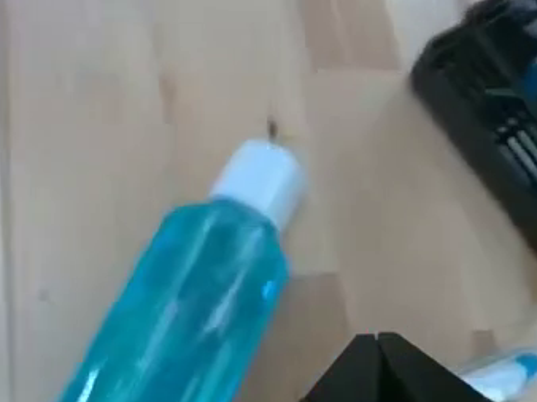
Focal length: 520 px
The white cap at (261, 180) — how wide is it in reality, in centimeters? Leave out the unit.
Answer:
2.2
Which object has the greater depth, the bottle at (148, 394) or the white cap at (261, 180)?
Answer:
white cap
